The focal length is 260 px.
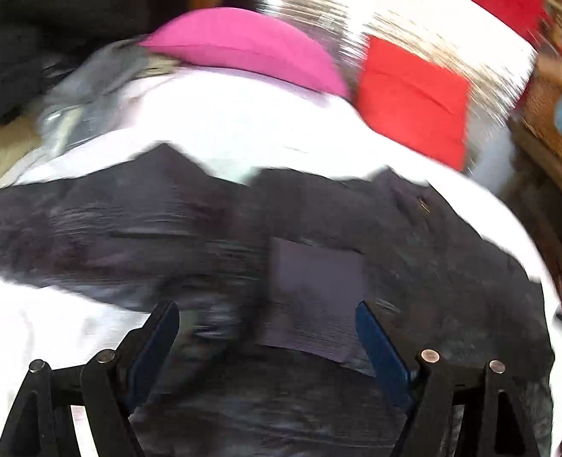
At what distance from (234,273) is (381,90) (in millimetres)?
665

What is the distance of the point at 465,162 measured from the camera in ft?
2.60

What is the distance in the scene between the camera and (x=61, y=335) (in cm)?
15.0

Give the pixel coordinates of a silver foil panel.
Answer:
[394, 12]

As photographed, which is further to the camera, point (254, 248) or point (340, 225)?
point (340, 225)

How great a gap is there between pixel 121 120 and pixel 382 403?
22.93 inches

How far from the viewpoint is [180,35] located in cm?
35.3

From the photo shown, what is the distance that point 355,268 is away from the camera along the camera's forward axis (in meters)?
0.23

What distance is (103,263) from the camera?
18.1 centimetres

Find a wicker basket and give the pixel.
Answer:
[547,107]

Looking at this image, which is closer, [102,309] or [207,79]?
[102,309]

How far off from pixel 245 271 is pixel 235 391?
93mm

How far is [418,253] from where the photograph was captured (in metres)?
0.29

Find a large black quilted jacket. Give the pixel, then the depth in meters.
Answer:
(224,238), 0.227 meters

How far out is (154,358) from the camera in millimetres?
74

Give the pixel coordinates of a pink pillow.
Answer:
[250, 47]

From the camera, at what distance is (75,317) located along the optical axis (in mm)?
165

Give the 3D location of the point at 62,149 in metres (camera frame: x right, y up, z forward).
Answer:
(-0.367, 0.137, 0.313)

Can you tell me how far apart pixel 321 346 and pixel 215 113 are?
16.10 inches

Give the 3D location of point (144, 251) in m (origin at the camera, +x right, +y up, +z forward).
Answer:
(-0.111, -0.018, 0.191)

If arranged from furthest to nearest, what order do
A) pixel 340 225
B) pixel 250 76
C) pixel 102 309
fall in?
1. pixel 250 76
2. pixel 340 225
3. pixel 102 309

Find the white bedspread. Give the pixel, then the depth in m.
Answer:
[224,119], 0.425 m

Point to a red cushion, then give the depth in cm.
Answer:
(411,102), 60.5 cm
